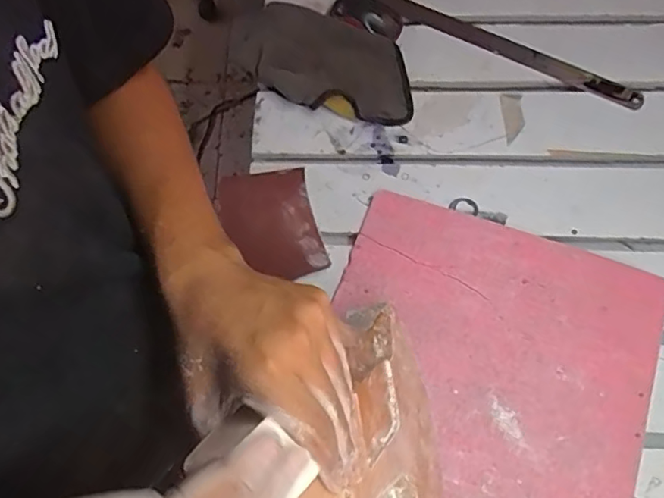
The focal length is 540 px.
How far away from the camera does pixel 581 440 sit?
1.711 feet

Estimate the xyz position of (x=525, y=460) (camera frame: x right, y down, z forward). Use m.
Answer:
(0.189, 0.206, 0.519)

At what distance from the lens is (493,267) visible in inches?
23.02

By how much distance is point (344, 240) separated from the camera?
628 mm

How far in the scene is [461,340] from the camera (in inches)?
22.19

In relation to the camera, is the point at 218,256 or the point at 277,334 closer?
the point at 277,334

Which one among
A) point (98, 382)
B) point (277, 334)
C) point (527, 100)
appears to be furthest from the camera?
point (527, 100)

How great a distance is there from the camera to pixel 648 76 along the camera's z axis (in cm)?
66.5

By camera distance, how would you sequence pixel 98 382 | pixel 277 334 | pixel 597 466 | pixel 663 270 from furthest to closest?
pixel 663 270 → pixel 597 466 → pixel 98 382 → pixel 277 334

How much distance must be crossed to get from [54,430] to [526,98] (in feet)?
1.986

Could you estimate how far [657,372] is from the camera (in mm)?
555

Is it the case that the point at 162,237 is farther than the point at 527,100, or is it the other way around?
the point at 527,100

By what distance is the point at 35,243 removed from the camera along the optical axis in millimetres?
260

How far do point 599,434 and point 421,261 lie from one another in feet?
0.802

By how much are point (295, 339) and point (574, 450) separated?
379 millimetres

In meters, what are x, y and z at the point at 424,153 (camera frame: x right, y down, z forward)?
(0.112, -0.115, 0.652)

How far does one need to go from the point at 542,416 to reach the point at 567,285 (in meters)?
0.141

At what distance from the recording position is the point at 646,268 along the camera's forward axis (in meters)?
0.584

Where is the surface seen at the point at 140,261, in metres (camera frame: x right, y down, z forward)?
(-0.125, 0.008, 0.353)

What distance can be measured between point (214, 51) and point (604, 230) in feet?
4.597

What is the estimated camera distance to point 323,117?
0.668 metres

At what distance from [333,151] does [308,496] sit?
45.3cm

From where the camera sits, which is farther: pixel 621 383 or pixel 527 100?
pixel 527 100
